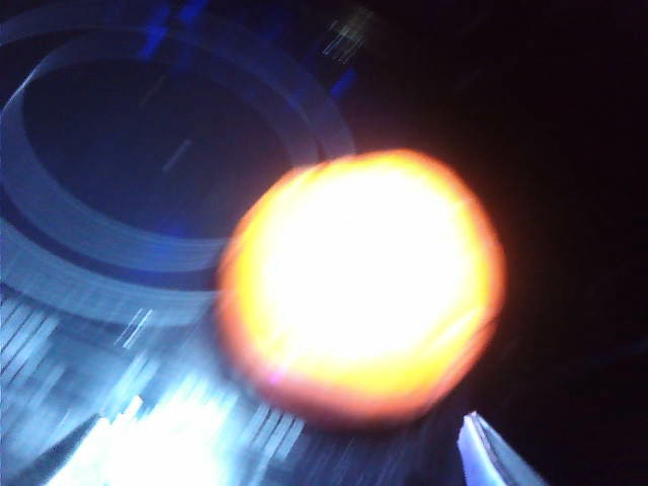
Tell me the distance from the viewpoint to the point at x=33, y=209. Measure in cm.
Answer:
About 14.9 cm.
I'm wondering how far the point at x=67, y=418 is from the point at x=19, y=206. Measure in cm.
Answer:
Best guess: 6.9 cm.
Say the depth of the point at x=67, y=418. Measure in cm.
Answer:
It's 12.5 cm away.
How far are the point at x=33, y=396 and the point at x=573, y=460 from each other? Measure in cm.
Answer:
About 14.3 cm.
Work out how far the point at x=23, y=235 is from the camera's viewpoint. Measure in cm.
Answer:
Its depth is about 14.4 cm.
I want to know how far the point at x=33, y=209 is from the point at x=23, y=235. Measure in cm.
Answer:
The distance is about 1.0 cm.
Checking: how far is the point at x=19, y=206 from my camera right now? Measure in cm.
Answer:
Depth: 14.7 cm.
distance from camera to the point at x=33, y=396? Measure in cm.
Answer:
It's about 12.5 cm away.
